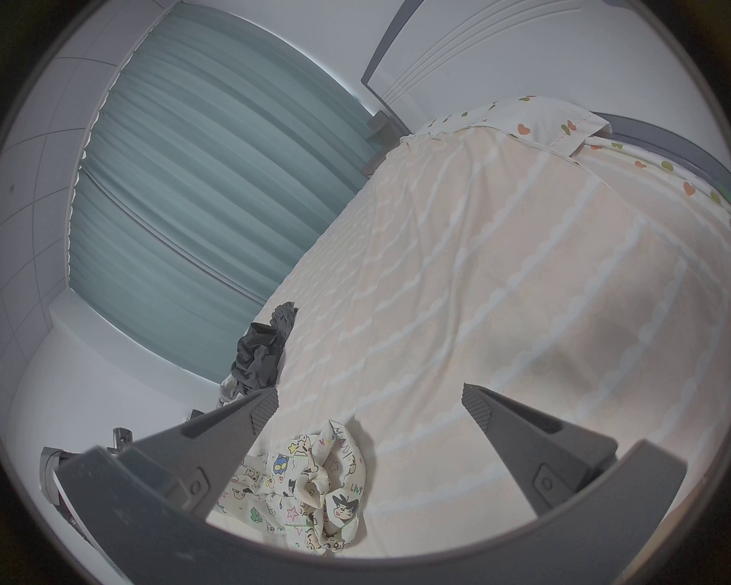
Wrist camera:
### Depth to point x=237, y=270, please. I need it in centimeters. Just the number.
150.3

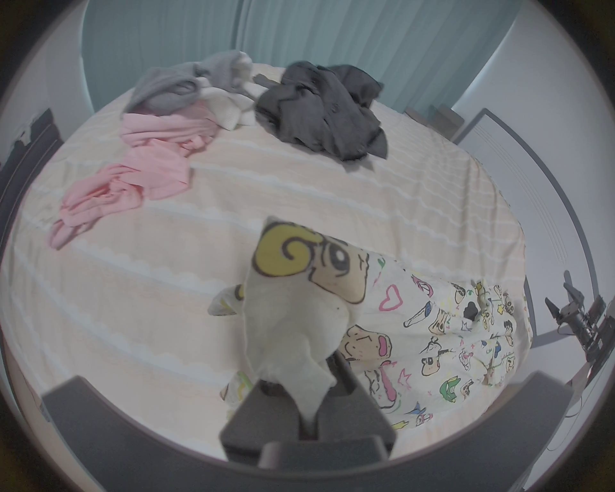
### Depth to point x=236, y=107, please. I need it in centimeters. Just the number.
22.9

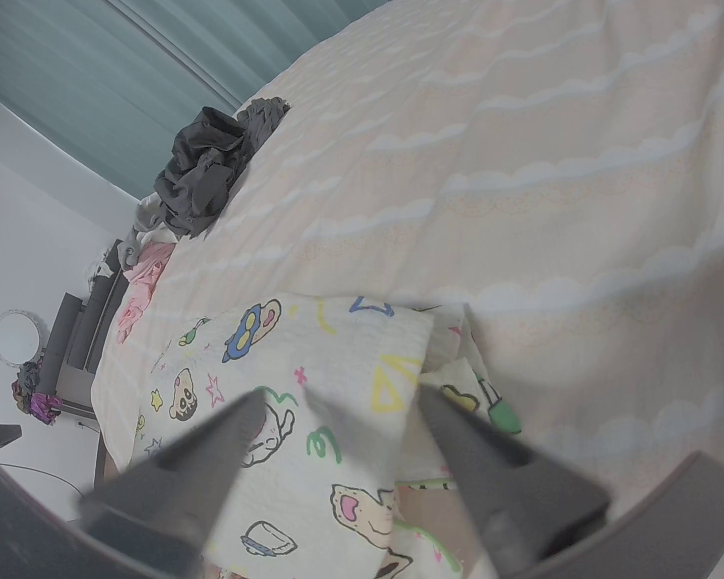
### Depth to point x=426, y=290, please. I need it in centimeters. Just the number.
15.0

